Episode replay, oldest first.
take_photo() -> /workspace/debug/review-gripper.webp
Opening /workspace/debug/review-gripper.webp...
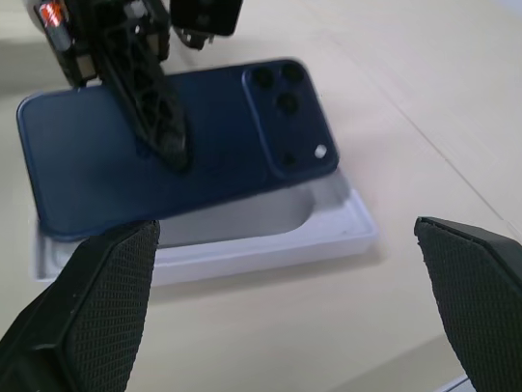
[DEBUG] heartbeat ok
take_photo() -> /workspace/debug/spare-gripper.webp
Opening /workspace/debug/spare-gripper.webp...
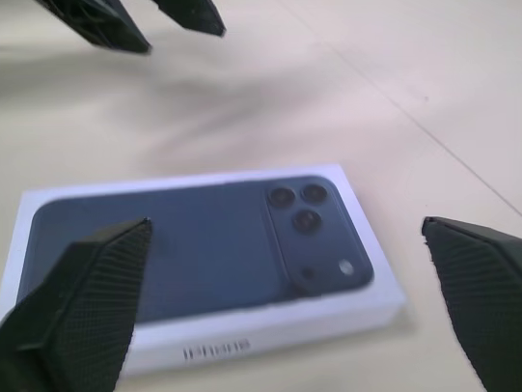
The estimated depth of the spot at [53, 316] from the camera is 0.057 meters.
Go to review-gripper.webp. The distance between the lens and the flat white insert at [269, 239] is 0.223 meters.
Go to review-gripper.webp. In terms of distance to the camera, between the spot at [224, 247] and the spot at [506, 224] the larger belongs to the spot at [506, 224].
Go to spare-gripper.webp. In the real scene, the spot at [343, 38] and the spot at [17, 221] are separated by 0.367 meters, point to point.
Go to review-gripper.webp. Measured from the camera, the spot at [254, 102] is 0.196 meters away.
